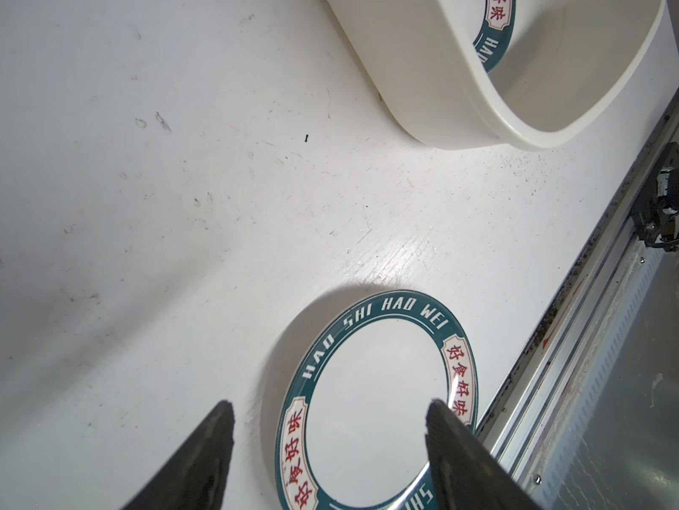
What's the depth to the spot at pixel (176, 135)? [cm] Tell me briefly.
Seen from the camera, the spot at pixel (176, 135) lies at a depth of 16 cm.

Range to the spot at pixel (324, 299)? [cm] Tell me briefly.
The spot at pixel (324, 299) is at a depth of 21 cm.

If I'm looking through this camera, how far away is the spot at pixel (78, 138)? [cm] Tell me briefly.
From where the picture was taken, the spot at pixel (78, 138) is about 14 cm away.

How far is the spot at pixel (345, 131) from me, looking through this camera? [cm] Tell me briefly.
The z-distance from the camera to the spot at pixel (345, 131) is 21 cm.

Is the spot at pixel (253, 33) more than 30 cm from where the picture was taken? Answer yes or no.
No

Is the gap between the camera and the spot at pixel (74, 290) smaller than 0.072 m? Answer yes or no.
No

